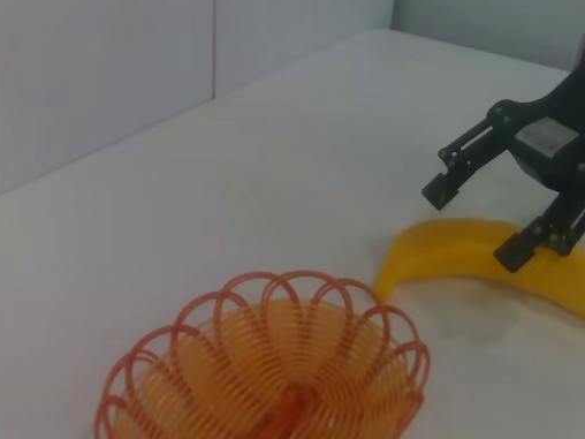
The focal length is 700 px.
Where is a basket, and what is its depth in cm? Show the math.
Position in the image: (268, 368)
Opposite edges: (127, 354), (428, 354)
Span in pixels = 428 − 127 = 301 px
Real span ≈ 14.6 cm
Depth = focal length × real span ÷ span in pixels = 700 × 14.6 ÷ 301 = 34.0 cm
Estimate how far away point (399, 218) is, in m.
0.55
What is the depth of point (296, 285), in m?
0.46
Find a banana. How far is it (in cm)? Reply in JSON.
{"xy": [476, 259], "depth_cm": 46.7}
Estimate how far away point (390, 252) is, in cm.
47.0
